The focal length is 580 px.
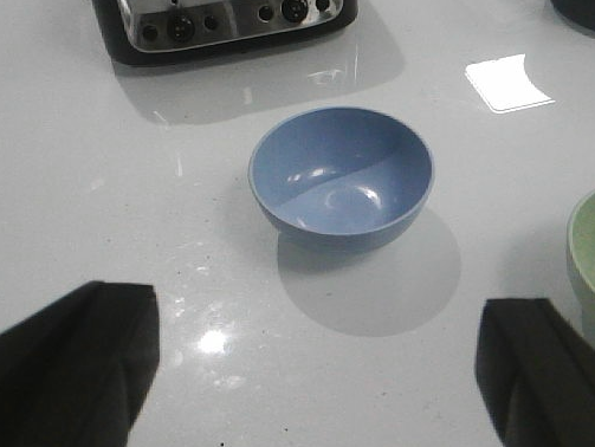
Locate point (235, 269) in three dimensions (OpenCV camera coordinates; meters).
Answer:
(-0.045, 0.034, 0.435)

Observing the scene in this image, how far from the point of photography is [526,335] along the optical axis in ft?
0.306

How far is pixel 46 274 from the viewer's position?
1.459ft

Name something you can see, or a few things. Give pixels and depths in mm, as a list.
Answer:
- blue bowl [342,177]: 478 mm

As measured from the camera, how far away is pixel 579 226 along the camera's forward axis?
1.220 feet

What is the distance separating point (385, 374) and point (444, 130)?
0.807ft

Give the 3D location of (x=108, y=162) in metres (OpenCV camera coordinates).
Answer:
(-0.167, -0.054, 0.523)

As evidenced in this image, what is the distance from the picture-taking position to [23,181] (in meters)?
0.515

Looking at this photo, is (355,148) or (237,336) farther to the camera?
(355,148)

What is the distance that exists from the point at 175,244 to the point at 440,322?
20.7 centimetres

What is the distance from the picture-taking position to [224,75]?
0.599 m

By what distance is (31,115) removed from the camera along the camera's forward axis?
0.577m

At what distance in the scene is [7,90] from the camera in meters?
0.607

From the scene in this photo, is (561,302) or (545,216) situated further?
(545,216)

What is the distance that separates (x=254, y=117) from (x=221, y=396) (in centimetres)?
27.7

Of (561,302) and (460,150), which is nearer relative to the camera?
(561,302)

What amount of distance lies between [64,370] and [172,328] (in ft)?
1.073

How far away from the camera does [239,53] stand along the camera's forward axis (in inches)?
24.55
